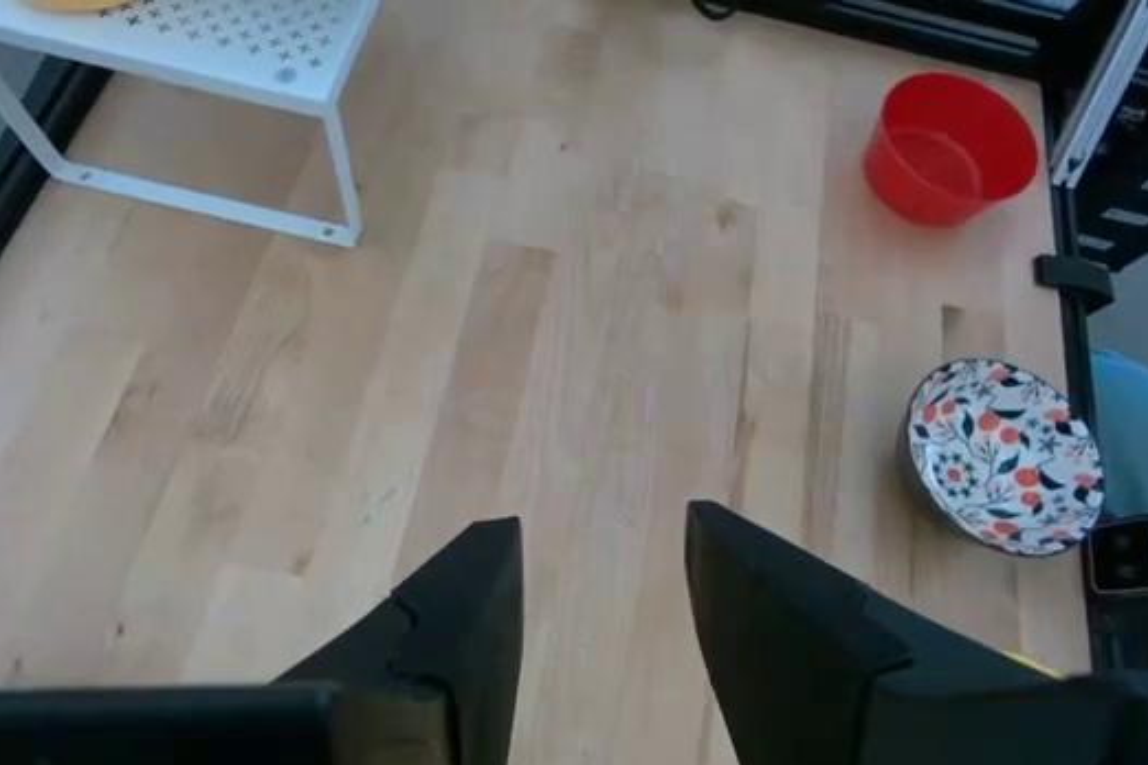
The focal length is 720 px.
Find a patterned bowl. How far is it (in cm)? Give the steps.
Pixel: (997, 447)
Endpoints: (944, 517), (1064, 398)
Span in pixels = √((1064 − 944)² + (517 − 398)²) = 169 px
Physical span ≈ 10.1 cm
Depth = focal length × physical span / span in pixels = 720 × 10.1 / 169 = 43.0 cm
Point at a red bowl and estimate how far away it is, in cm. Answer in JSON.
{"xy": [953, 150], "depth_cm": 56.2}
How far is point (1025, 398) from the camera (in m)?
0.437
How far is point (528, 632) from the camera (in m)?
0.400
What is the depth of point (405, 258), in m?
0.483
